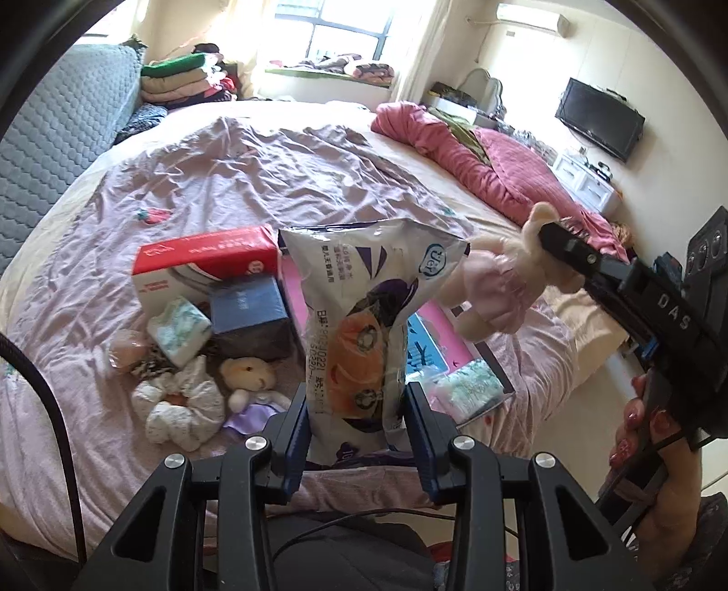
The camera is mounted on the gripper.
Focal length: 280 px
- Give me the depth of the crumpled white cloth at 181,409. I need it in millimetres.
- About 197 millimetres.
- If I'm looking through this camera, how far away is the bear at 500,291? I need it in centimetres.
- That's 15.2 centimetres.
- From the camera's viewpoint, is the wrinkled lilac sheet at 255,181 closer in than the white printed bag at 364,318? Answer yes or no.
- no
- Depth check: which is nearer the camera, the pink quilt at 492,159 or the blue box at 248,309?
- That would be the blue box.
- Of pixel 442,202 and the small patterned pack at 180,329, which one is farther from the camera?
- Pixel 442,202 sits farther back.
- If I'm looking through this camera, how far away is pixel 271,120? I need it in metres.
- About 0.941 metres from the camera.
